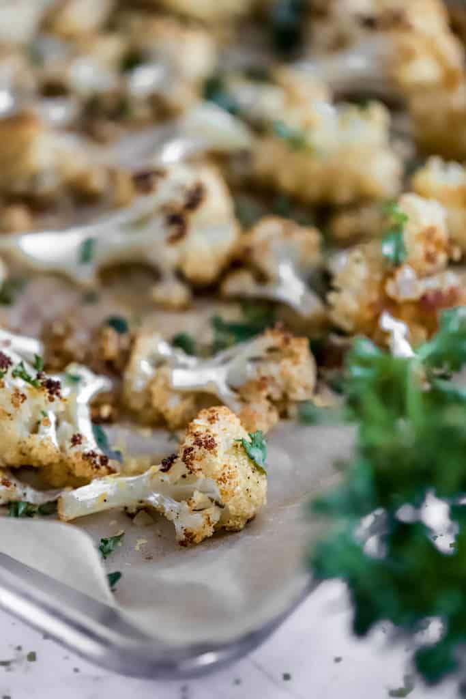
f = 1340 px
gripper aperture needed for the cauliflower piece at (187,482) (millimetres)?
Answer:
Around 30 millimetres across.
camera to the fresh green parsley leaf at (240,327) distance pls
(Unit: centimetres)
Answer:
It's about 40.3 centimetres away.
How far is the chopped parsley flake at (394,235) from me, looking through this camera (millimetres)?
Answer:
Roughly 385 millimetres from the viewpoint.
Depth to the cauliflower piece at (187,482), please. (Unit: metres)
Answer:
It's roughly 0.343 metres from the lens.
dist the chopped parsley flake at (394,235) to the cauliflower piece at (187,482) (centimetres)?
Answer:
About 9.8 centimetres apart.
